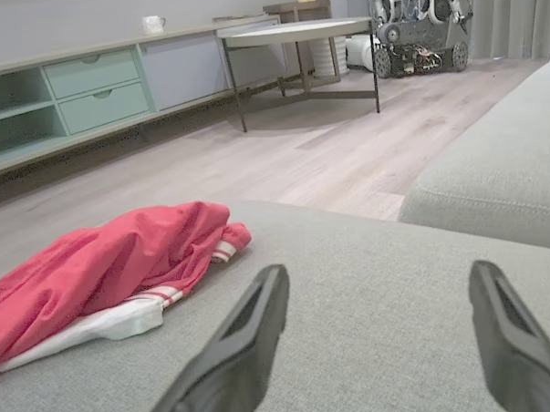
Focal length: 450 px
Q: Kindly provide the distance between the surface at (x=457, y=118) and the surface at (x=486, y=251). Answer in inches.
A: 73.6 in
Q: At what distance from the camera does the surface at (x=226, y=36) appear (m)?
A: 2.311 m
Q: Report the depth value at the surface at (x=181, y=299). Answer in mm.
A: 422 mm
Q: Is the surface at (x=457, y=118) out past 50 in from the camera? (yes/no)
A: Yes
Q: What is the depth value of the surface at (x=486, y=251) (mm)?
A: 403 mm
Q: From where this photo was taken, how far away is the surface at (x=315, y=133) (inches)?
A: 87.3 in
